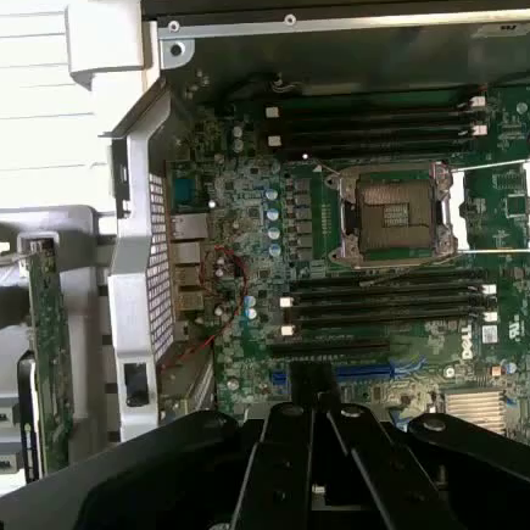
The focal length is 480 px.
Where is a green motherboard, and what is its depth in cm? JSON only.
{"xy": [461, 334], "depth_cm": 36.4}
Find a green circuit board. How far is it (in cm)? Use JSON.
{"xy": [271, 207], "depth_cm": 35.7}
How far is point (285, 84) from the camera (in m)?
0.332
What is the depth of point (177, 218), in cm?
32.9
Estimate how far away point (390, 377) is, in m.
0.363
